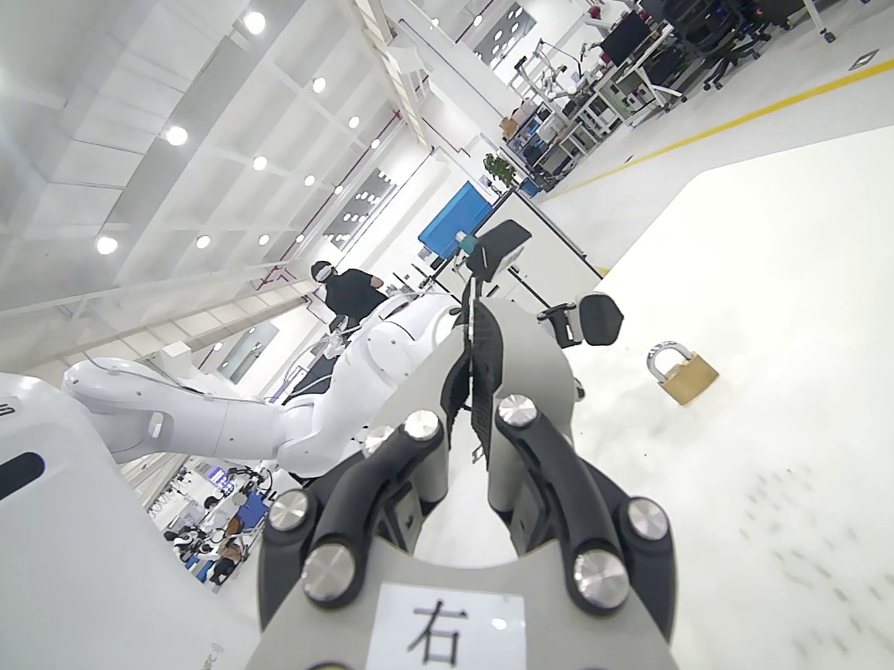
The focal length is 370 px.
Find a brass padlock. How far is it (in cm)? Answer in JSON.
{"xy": [690, 377], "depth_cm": 33.6}
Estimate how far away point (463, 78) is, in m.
4.88
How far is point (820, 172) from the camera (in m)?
0.38
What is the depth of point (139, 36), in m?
2.38
